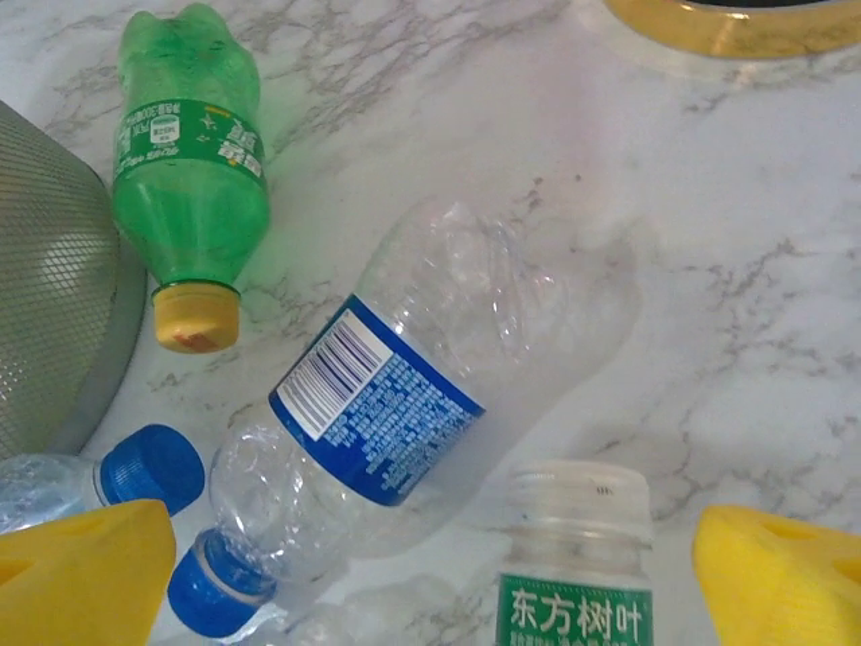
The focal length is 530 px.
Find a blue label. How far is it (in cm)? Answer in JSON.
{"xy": [374, 413], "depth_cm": 14.6}
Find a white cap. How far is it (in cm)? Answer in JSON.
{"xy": [579, 497], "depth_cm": 13.4}
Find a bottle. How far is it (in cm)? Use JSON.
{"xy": [190, 182], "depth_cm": 20.0}
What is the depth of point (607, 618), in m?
0.120
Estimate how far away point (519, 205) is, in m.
0.217
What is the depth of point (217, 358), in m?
0.233
